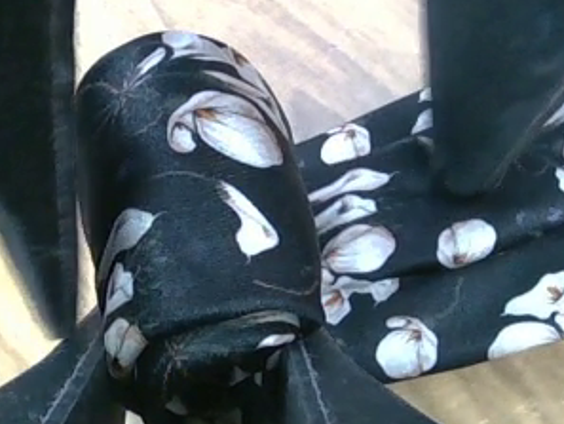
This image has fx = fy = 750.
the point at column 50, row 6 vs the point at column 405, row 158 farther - The point at column 405, row 158.
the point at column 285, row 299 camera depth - 11 centimetres.
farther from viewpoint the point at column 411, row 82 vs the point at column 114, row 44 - The point at column 114, row 44.
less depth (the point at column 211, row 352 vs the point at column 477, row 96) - The point at column 211, row 352.
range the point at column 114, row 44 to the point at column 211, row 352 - 13 centimetres.
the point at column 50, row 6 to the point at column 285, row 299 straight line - 6 centimetres.
